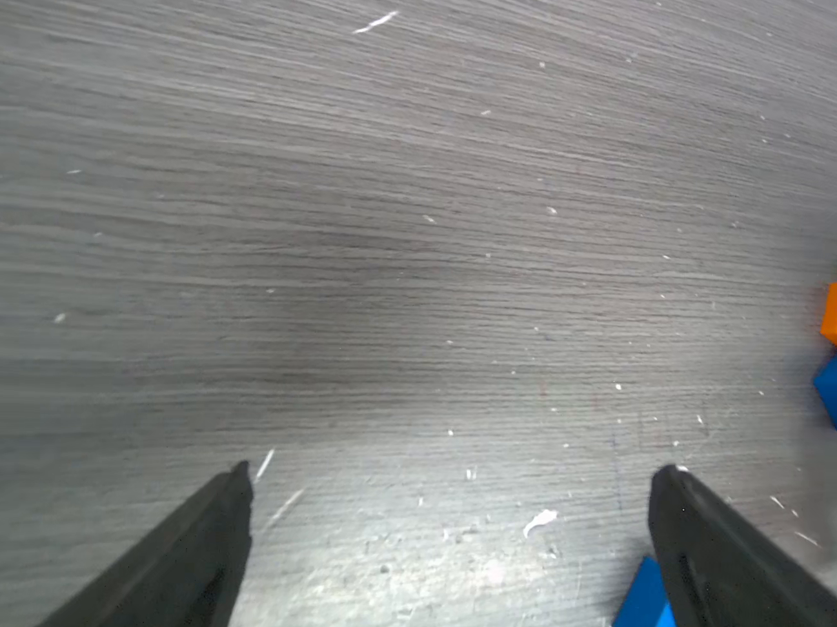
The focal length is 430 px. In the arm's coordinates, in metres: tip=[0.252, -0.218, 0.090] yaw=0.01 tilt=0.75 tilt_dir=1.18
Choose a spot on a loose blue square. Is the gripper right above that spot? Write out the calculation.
Loose blue square: at (642, 610)
Where the gripper would land: (371, 438)
Error right in the image ≈ 0.112 m
Error up in the image ≈ -0.069 m
Image right, in the arm's axes = (cos(yaw), sin(yaw)) = (cos(0.01), sin(0.01)) = (1.000, 0.010)
Image up, in the arm's axes = (-sin(yaw), cos(yaw)) = (-0.010, 1.000)
Move = error right × image right + error up × image up = 0.112 × (1.000, 0.010) + (-0.069) × (-0.010, 1.000) = (0.113, -0.068) m
New position = tip + move = (0.252, -0.218) + (0.113, -0.068) = (0.365, -0.286) m
Length of the move = √(0.113² + (-0.068)²) = 0.132 m
Lined up (within 0.02 m)? 0.132 ≥ 0.02, so no
